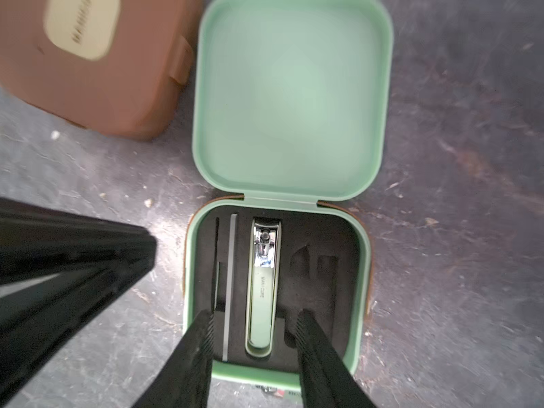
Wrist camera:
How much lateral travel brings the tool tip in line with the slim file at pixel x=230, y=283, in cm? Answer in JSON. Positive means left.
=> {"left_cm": 1.7}
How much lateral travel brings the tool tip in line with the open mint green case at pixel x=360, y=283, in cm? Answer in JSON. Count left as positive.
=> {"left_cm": -6.4}
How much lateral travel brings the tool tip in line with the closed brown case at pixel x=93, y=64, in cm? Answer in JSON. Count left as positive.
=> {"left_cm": 9.0}
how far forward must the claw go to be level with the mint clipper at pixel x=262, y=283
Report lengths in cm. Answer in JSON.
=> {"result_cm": 4.8}
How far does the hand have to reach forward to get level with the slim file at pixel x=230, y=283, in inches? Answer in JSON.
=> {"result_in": 1.9}
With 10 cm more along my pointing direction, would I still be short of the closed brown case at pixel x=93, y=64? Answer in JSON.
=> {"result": false}
